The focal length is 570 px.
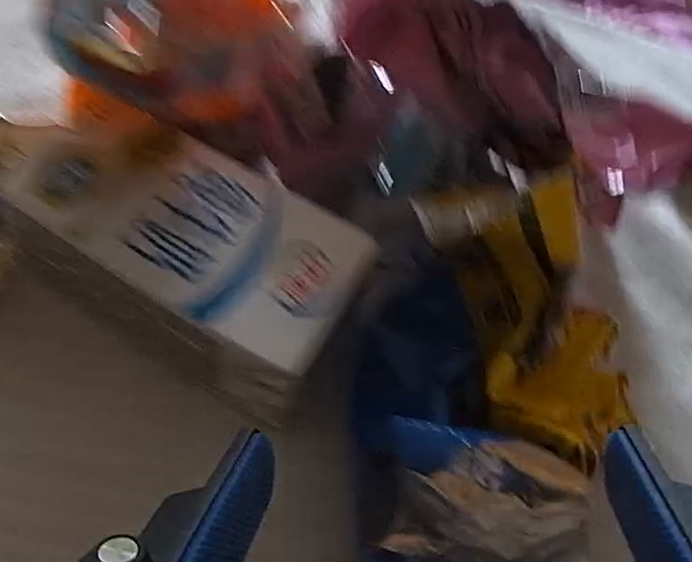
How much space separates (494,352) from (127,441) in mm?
101

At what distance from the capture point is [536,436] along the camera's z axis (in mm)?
123

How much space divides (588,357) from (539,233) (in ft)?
0.12

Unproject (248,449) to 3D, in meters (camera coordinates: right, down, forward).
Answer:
(-0.020, 0.033, 0.107)

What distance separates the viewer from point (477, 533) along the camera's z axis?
4.21 inches

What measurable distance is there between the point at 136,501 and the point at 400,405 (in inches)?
2.94

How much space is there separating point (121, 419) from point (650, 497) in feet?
0.43

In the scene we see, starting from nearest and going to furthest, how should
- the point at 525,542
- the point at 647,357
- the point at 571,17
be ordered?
the point at 525,542, the point at 647,357, the point at 571,17

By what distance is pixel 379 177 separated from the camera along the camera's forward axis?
6.76 inches

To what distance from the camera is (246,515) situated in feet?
0.33

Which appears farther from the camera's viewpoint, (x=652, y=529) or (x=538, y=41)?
(x=538, y=41)

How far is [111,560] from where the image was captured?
73mm

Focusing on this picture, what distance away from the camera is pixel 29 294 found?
6.34 inches

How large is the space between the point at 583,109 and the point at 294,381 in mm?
125

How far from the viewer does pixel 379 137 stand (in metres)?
0.17

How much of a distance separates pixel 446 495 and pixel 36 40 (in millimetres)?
271

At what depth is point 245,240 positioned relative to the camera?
5.71 inches

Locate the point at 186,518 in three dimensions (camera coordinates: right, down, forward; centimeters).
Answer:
(-2.8, 4.0, 8.8)

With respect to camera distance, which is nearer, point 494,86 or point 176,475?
point 176,475

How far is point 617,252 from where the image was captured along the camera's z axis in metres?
0.22

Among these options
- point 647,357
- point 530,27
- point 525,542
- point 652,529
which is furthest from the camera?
point 647,357

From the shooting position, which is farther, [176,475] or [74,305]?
[74,305]

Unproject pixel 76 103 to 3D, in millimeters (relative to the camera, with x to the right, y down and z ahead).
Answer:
(-89, -57, 163)
